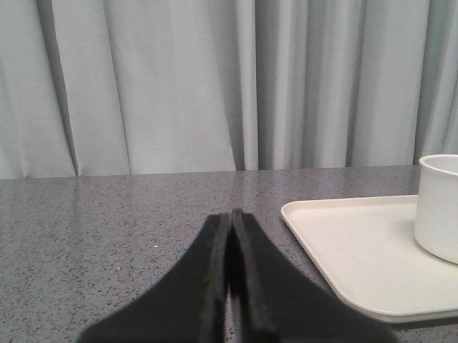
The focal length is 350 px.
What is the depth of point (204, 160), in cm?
64.0
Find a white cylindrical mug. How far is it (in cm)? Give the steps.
Position in the image: (436, 221)
Edges: (436, 155), (436, 255)
Size in pixels = 255 − 155 = 100 px
Physical size ≈ 10.3 cm
Depth = focal length × physical size ÷ size in pixels = 350 × 10.3 ÷ 100 = 36.1 cm
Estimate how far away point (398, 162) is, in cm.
69.4
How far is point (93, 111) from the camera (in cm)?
58.1
